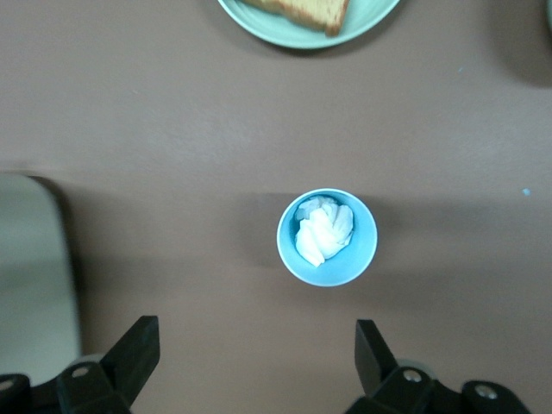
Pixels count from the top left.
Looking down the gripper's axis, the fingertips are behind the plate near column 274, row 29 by 0.172 meters.
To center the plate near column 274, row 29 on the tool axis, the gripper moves 0.006 meters right and 0.220 meters up.
